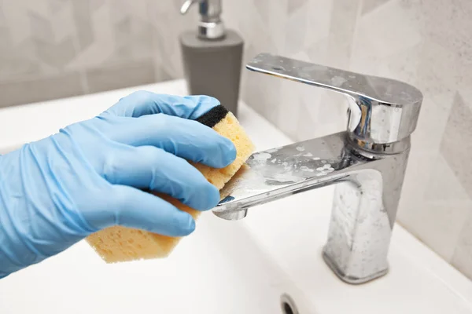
which nearer the faucet base vs the faucet lever handle ... the faucet lever handle
the chrome faucet distance from viewpoint ... 49.5 centimeters
direct distance the chrome faucet @ (x=339, y=165)–pixel (x=407, y=32) ... 13.2 centimeters
depth at pixel (x=407, y=32) ... 54.6 centimeters
measured depth of pixel (x=339, y=235) ... 54.4 centimeters
pixel (x=376, y=216) camera distance ... 51.9 centimeters
